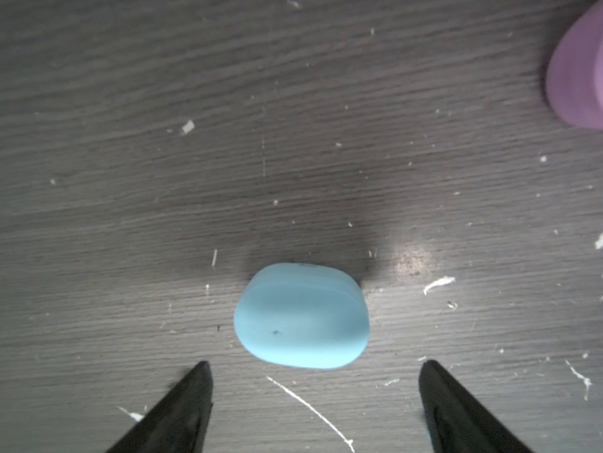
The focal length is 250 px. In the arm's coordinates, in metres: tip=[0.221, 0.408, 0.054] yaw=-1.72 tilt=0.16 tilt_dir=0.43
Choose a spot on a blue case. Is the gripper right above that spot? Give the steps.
Blue case: pixel (301, 316)
Where the gripper would land: (326, 346)
Error right in the picture ≈ -0.010 m
Error up in the picture ≈ 0.014 m
Picture right, in the arm's axes = (cos(yaw), sin(yaw)) = (cos(-1.72), sin(-1.72)) = (-0.149, -0.989)
Picture up, in the arm's axes = (-sin(yaw), cos(yaw)) = (0.989, -0.149)
Move = error right × picture right + error up × picture up = -0.010 × (-0.149, -0.989) + 0.014 × (0.989, -0.149) = (0.015, 0.008) m
Goal = tip + move = (0.221, 0.408) + (0.015, 0.008) = (0.236, 0.416) m
Length of the move = √(0.015² + 0.008²) = 0.017 m
Lined up (within 0.02 m)? 0.017 < 0.02, so yes
